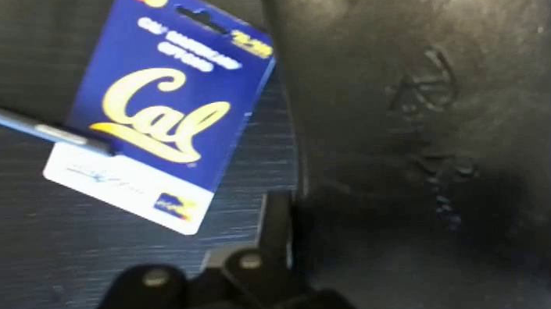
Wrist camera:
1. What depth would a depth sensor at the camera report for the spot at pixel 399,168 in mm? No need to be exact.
~136 mm.
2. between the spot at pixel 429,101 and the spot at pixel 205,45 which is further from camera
The spot at pixel 205,45.
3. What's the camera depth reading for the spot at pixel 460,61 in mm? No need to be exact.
~128 mm.
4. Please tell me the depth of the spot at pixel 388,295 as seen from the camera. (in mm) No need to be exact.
~143 mm.
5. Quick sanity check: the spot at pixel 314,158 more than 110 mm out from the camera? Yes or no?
Yes.
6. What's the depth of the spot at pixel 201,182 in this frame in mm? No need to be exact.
~357 mm.
